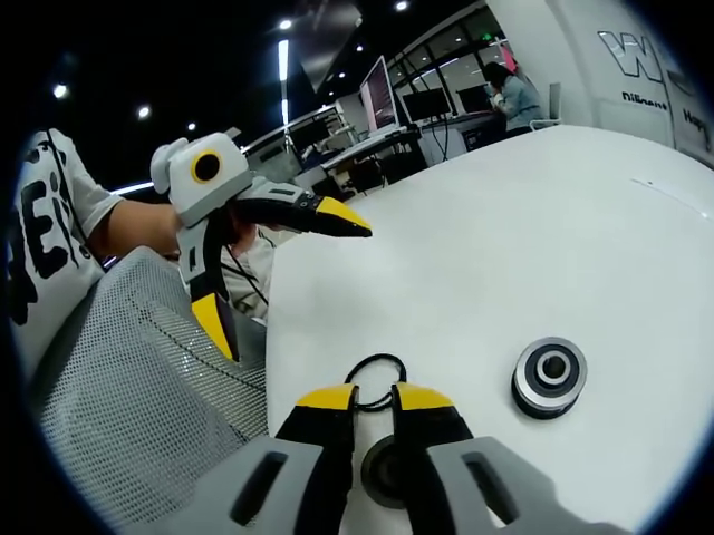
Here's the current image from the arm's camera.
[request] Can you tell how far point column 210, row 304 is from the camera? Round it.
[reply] roughly 13cm
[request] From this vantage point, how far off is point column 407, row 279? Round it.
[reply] roughly 23cm
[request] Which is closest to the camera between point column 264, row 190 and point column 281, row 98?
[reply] point column 264, row 190
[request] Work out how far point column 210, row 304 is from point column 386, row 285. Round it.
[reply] roughly 16cm
